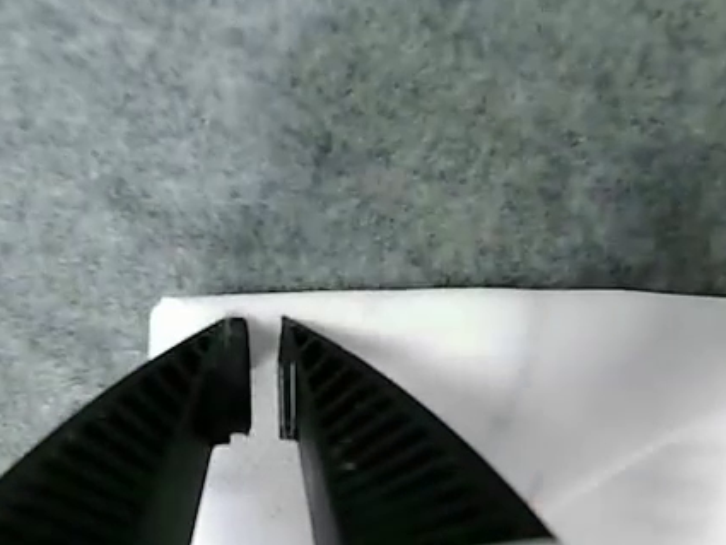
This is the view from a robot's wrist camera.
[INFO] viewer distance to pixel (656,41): 123 mm.
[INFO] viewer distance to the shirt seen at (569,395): 142 mm.
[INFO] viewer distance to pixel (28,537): 83 mm.
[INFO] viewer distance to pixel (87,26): 113 mm.
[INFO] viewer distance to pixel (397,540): 87 mm.
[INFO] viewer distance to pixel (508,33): 120 mm.
